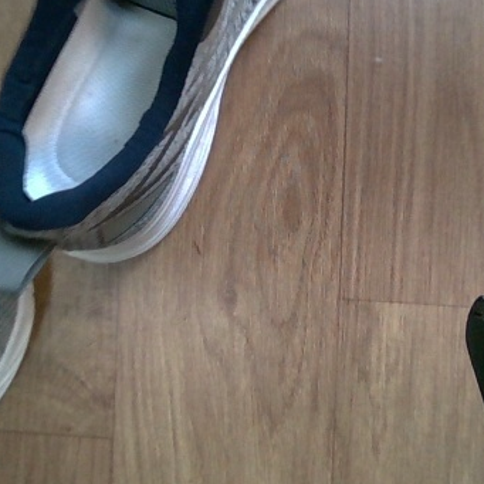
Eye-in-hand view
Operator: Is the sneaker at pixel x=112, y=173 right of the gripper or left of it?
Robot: left
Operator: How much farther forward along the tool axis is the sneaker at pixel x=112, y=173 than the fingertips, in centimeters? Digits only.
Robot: 6.9
